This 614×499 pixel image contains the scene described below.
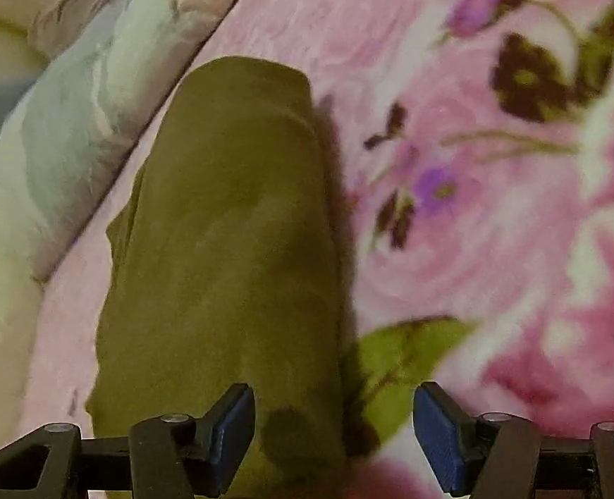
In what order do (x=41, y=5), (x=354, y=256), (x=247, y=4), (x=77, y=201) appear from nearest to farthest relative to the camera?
(x=354, y=256), (x=247, y=4), (x=77, y=201), (x=41, y=5)

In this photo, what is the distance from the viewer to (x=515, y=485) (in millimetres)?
70

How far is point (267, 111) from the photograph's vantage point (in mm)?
250

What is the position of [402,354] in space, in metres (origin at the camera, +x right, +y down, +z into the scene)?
(0.033, 0.037, 0.182)

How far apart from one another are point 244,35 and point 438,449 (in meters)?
0.549

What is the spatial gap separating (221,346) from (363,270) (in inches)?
2.65

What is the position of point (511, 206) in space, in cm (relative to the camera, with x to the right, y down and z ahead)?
(6.7, -1.5, 16.5)

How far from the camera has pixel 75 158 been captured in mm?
886

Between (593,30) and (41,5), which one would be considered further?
(41,5)

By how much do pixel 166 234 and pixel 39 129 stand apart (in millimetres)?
933

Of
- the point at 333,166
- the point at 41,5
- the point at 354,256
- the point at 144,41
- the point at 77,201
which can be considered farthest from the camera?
the point at 41,5

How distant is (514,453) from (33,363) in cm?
114.5

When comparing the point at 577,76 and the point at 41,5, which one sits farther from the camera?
the point at 41,5

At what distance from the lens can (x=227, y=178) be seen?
23.3 cm

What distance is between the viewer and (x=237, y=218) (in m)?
0.220

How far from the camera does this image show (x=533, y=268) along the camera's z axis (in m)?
0.149

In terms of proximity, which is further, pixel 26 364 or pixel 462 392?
pixel 26 364

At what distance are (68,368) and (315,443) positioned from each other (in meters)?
0.660

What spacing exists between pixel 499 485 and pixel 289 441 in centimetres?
8.7

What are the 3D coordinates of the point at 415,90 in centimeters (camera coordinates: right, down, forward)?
(5.0, -7.5, 23.6)

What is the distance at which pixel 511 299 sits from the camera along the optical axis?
152 millimetres

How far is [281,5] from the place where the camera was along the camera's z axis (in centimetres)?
49.1

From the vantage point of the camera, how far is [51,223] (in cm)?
99.1
